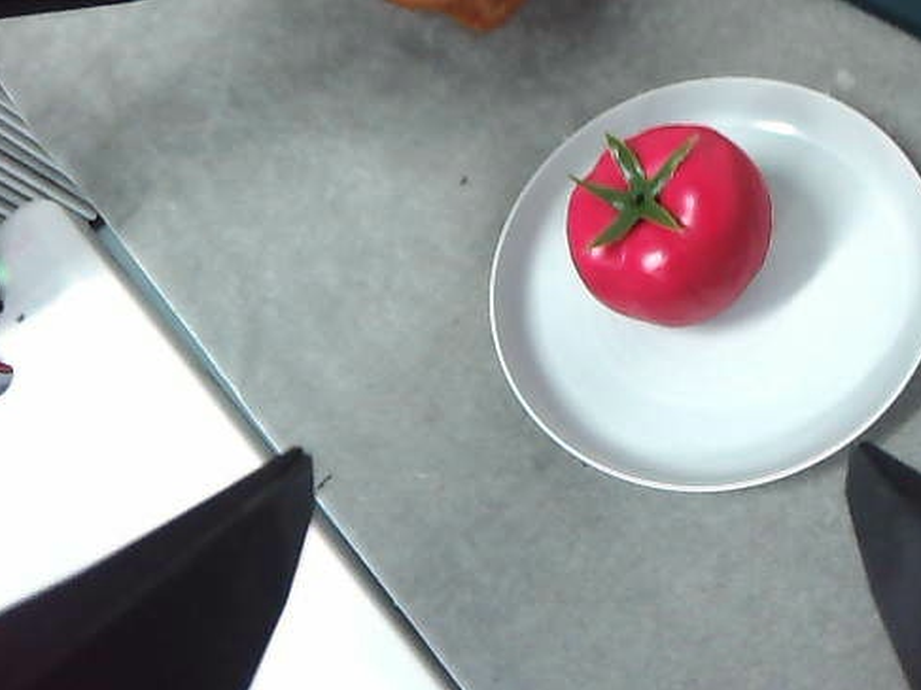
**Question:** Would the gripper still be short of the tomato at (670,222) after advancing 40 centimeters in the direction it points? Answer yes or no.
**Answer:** No.

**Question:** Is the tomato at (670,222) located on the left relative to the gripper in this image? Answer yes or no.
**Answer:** No.

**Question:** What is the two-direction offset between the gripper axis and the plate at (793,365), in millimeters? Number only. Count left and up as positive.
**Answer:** [-83, -86]

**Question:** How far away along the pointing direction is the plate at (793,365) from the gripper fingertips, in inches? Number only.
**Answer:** 7.7

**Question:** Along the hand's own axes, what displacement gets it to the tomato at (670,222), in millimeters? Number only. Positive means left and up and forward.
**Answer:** [-32, -24, 189]

